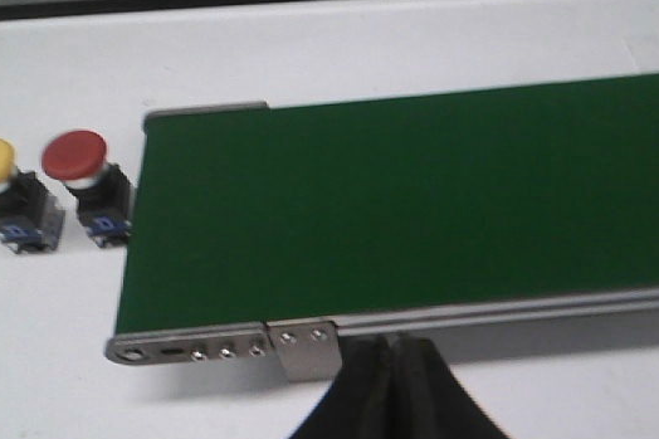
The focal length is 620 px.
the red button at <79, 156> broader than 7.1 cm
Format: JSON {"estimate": false}
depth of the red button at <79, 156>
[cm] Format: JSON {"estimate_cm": 37.1}
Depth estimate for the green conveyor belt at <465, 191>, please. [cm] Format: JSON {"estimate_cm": 35.3}
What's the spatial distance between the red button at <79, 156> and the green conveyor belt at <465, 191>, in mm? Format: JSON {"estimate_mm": 231}
